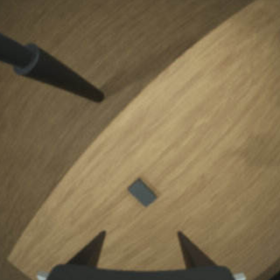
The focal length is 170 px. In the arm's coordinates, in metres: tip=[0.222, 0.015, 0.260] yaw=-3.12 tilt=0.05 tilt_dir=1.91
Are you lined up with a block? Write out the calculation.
Block: at (142, 193)
Spot straight below the gripper: (140, 164)
Error right in the image ≈ 0.004 m
Error up in the image ≈ -0.063 m
Image right, in the arm's axes = (cos(yaw), sin(yaw)) = (cos(-3.12), sin(-3.12)) = (-1.000, -0.022)
Image up, in the arm's axes = (-sin(yaw), cos(yaw)) = (0.022, -1.000)
Move = error right × image right + error up × image up = 0.004 × (-1.000, -0.022) + (-0.063) × (0.022, -1.000) = (-0.005, 0.063) m
New position = tip + move = (0.222, 0.015) + (-0.005, 0.063) = (0.217, 0.078) m
Length of the move = √((-0.005)² + 0.063²) = 0.063 m
Lined up (within 0.02 m)? 0.063 ≥ 0.02, so no
